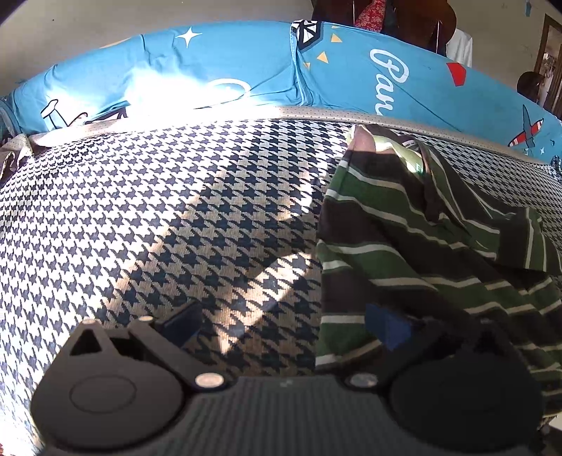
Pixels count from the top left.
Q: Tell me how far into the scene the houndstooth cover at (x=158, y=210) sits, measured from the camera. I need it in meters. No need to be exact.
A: Looks like 0.26 meters.
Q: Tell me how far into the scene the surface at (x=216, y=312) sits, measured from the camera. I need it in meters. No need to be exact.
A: Looks like 0.19 meters.
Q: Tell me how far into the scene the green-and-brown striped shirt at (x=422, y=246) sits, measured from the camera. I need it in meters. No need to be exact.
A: Looks like 0.23 meters.
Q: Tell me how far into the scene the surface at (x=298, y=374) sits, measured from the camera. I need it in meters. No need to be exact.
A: Looks like 0.17 meters.
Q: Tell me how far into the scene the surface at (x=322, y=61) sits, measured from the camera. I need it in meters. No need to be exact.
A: Looks like 0.37 meters.
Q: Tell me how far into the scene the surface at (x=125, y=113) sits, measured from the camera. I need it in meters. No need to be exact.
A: Looks like 0.36 meters.
